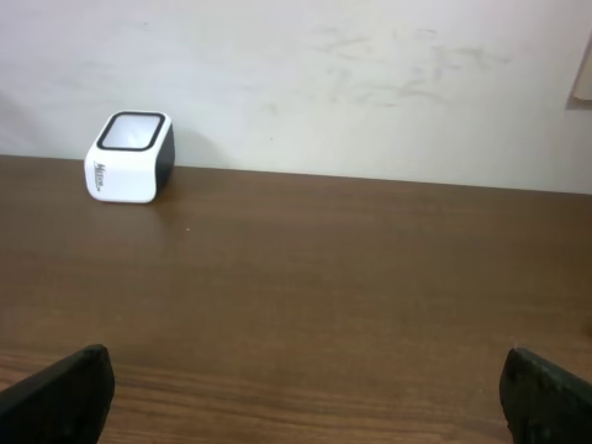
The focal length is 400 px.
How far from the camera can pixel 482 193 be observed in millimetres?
593

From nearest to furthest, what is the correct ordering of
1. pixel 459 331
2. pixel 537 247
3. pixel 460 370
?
pixel 460 370 → pixel 459 331 → pixel 537 247

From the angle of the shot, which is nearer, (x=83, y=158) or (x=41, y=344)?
(x=41, y=344)

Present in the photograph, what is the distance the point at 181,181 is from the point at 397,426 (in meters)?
0.447

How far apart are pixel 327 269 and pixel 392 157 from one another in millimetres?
270

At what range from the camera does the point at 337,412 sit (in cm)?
27.1

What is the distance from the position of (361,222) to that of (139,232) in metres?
0.265

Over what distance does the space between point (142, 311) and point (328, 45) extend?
412 millimetres

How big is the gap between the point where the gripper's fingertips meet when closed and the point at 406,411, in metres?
0.216

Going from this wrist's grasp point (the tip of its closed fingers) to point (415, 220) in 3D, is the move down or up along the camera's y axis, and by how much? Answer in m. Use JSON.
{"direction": "up", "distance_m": 0.037}

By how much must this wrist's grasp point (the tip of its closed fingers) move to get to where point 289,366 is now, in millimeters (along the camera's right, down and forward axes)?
(-7, 75, 208)

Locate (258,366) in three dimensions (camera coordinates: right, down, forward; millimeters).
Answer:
(-28, 109, 303)

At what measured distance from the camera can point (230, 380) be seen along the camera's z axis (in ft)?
0.958

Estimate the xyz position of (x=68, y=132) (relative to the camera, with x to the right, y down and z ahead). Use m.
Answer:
(-0.359, -0.141, 0.636)

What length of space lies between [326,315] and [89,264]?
0.246 meters

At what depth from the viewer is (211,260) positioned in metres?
0.421

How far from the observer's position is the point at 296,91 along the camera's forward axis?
0.575m

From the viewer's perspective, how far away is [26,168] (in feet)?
2.006

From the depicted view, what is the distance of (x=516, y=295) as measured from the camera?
385 mm

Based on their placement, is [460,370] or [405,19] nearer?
[460,370]

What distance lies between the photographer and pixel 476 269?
0.420m

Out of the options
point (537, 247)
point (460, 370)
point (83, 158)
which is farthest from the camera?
point (83, 158)

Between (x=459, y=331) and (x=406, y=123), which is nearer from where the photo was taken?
(x=459, y=331)

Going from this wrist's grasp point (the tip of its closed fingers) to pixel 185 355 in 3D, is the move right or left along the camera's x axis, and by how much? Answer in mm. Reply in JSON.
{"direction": "left", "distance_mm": 87}

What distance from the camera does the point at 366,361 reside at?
31.0 centimetres

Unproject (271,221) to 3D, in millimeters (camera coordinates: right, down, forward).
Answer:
(-29, -1, 496)

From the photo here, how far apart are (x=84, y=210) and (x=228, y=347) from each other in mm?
306
